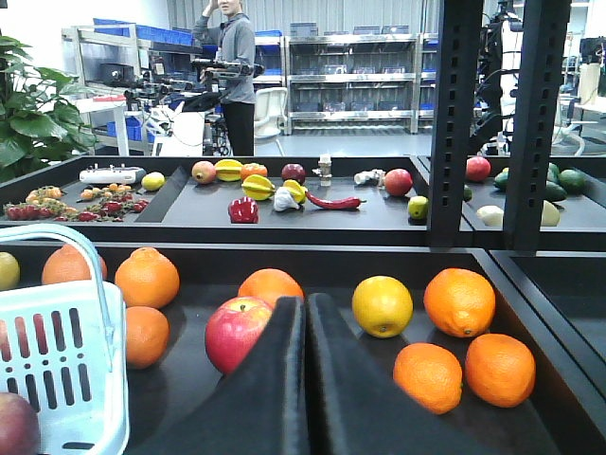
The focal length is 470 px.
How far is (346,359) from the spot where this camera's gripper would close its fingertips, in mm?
36

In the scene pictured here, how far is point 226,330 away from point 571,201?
1.13m

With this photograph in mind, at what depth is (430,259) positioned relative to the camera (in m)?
0.80

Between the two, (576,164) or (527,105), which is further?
(576,164)

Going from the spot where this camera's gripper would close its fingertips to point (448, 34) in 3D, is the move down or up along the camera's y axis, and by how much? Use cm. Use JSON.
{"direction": "up", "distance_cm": 30.7}

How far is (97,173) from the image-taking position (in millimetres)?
1476

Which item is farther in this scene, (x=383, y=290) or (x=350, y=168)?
(x=350, y=168)

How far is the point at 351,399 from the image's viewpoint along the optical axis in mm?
72

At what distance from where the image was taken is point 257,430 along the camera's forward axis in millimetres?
63

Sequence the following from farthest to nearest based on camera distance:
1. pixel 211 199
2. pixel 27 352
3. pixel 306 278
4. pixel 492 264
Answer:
pixel 211 199, pixel 306 278, pixel 492 264, pixel 27 352

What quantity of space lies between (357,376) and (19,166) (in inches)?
101.71

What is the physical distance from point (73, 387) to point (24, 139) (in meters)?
2.04

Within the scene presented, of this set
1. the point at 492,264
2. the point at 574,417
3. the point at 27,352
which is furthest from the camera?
the point at 492,264

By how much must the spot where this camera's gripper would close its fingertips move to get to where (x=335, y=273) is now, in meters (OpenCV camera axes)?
(0.059, 0.072, 0.699)

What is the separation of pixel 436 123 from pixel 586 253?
323mm

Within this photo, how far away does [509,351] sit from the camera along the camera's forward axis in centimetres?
51.6

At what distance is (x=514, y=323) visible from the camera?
593 mm

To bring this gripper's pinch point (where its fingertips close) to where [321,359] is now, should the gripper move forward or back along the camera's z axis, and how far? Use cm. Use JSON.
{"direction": "back", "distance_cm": 3.3}

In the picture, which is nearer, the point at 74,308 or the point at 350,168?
the point at 74,308

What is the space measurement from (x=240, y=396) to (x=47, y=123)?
8.481ft

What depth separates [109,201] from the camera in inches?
50.52

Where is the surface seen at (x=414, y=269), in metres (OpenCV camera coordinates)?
(0.192, 0.094, 0.804)

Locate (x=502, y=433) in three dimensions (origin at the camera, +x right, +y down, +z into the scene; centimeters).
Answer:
(20.8, 22.7, 49.3)

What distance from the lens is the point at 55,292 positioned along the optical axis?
484 millimetres

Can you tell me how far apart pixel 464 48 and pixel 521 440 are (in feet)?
1.78

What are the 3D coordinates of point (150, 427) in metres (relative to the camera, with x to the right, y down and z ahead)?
(-0.164, 0.230, 0.515)

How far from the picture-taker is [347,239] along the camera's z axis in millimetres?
915
